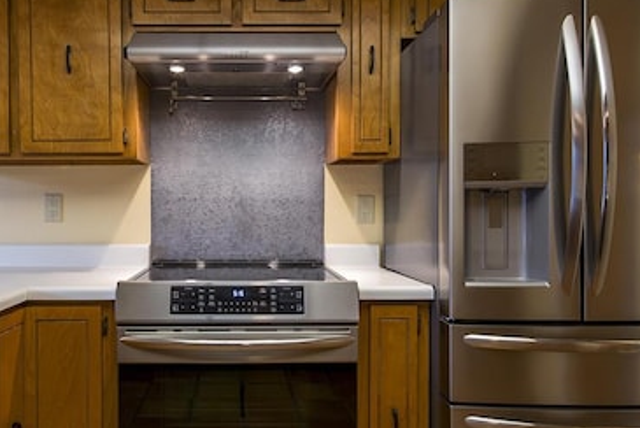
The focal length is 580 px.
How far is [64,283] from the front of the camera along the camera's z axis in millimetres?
1896

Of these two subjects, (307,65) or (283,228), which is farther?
(283,228)

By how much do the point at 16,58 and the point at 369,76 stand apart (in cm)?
136

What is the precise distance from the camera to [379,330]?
6.44 feet

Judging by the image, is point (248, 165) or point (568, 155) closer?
point (568, 155)

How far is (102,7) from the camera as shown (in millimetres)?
2112

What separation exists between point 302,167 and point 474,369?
3.78 ft

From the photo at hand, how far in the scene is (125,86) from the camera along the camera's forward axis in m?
2.16

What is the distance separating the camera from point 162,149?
2503 millimetres

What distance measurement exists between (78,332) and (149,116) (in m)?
1.06

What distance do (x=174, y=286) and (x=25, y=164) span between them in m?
1.02

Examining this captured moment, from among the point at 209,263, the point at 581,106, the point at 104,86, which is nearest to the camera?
the point at 581,106

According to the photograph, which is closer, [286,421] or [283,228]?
[286,421]

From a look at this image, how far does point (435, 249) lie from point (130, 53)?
1232mm

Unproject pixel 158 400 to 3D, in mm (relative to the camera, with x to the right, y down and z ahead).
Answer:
(-524, 606, 1812)

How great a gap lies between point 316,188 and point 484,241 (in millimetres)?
884

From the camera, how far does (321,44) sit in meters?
2.06

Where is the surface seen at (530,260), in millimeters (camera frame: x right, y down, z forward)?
(640, 145, 1914)

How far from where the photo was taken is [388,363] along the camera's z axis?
196 centimetres

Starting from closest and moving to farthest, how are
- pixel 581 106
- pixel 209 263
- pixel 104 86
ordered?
pixel 581 106
pixel 104 86
pixel 209 263

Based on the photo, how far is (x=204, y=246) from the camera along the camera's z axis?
2.54m

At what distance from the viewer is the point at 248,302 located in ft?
6.06

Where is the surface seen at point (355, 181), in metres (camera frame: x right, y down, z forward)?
(0.14, -0.14, 2.63)
